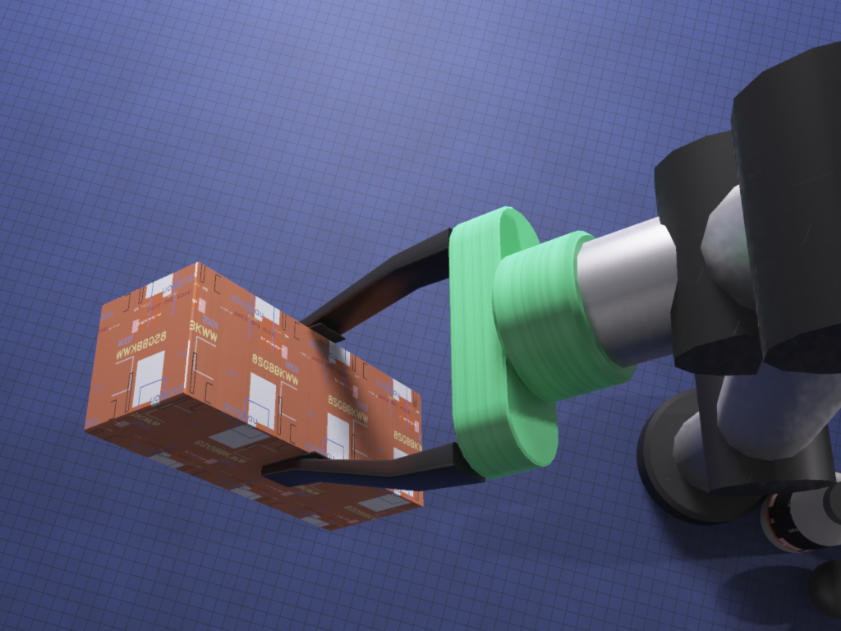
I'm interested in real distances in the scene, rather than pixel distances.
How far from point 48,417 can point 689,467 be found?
0.500 m

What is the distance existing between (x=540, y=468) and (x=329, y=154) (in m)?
0.321

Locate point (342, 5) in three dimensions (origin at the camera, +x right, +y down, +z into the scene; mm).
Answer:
(-70, -278, 967)

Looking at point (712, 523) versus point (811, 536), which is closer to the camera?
point (811, 536)

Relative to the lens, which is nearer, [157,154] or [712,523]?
[712,523]

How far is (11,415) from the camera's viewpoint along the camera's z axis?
860mm

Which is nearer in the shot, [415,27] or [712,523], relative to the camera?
[712,523]

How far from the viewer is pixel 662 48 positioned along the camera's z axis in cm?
95.6

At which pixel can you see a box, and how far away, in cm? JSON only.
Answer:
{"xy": [245, 397], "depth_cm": 52.9}

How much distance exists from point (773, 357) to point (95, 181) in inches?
27.78

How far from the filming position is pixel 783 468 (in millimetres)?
654

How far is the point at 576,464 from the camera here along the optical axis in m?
0.851

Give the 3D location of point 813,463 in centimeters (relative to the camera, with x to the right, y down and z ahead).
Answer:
(24.0, 9.1, 65.9)

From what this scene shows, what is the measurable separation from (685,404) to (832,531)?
14.2cm

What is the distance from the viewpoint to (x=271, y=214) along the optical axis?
0.910m

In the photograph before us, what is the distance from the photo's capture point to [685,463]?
31.19 inches

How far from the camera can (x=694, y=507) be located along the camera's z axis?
0.807 metres

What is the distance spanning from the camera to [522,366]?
48.3 centimetres
